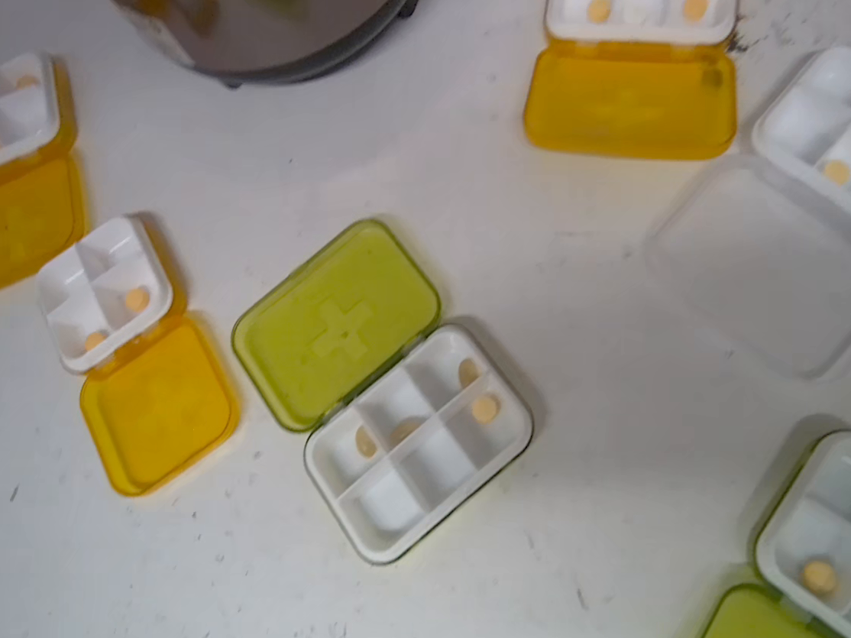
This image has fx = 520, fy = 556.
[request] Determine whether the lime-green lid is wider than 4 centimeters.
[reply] yes
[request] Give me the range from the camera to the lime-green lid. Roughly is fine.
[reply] 27 centimeters
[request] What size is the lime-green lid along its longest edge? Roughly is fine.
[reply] 10 centimeters
